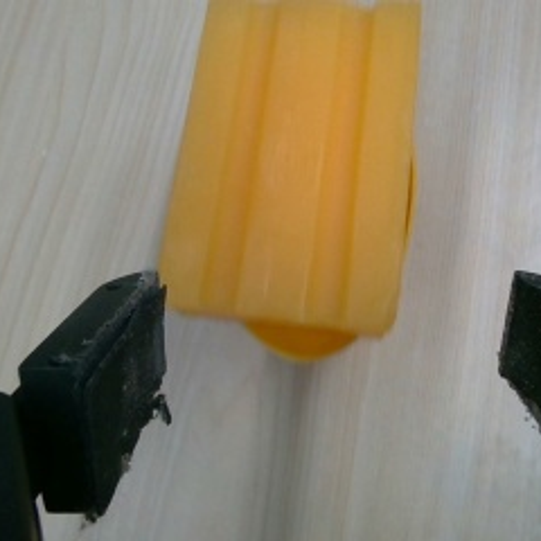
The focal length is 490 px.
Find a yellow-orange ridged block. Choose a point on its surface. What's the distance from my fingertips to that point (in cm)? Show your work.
Where the fingertips would meet: at (335, 298), depth ≈ 11.2 cm
Yellow-orange ridged block: at (289, 210), depth ≈ 14.4 cm
Ahead = object depth − fingertip depth = 14.4 − 11.2 = 3.2 cm
Right of the fingertips ≈ -1.0 cm
Down from the fingertips ≈ -2.4 cm
Straight-line distance = √(ahead² + right² + down²) = √(3.2² + (-1.0)² + (-2.4)²) = 4.1 cm
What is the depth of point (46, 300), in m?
0.240
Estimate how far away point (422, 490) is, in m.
0.200
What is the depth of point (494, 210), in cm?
22.4
